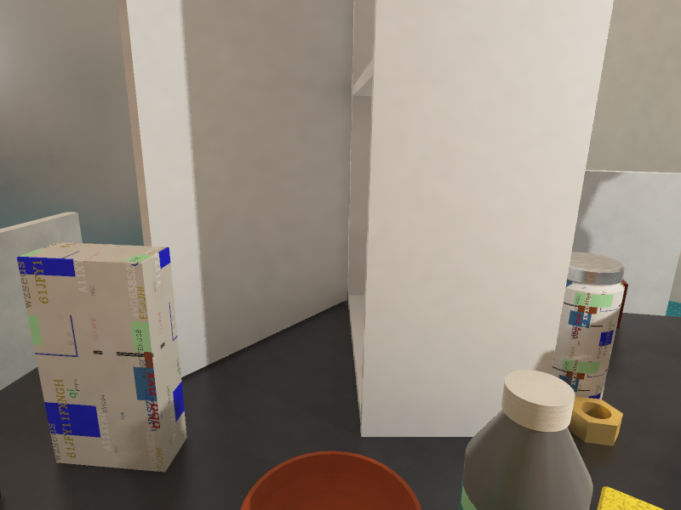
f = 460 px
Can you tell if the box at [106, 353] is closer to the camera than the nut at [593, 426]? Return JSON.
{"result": true}

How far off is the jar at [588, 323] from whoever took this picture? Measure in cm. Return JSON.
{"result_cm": 40.8}

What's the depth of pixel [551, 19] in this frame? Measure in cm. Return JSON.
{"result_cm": 30.3}

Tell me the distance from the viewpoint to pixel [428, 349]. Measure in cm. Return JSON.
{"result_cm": 37.1}

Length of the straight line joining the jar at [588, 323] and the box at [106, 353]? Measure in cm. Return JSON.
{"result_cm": 39.7}

